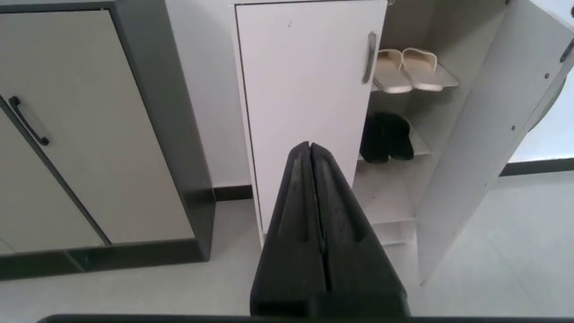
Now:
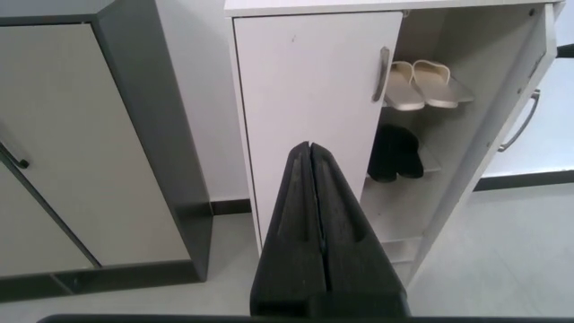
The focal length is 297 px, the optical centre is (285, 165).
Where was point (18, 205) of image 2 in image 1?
[38, 181]
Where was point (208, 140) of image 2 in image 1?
[211, 127]
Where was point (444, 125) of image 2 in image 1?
[432, 110]
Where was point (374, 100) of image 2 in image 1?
[363, 81]
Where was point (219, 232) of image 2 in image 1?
[221, 217]
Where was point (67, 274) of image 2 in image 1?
[79, 251]
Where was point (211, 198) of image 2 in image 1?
[213, 184]
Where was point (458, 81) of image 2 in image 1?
[445, 67]
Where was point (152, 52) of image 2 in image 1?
[160, 41]
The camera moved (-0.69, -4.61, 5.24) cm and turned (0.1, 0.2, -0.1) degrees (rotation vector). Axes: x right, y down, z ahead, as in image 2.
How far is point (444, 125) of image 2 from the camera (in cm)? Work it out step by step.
Same point in image 1: (432, 110)
Lens distortion: small
Without the rotation = (432, 110) rotated by (-0.1, -0.2, 0.1) degrees = (431, 111)
Parallax in y = 111 - 125 = -14 px
Pixels from centre = 111 - 165 = -54 px
Depth = (focal length * move down - pixels from centre * move ahead) / parallax = (297 * (-4.61) - (-54) * 5.24) / (-14) = (-1369.17 - (-282.96)) / (-14) = -1086.21 / (-14) = 77.6 cm
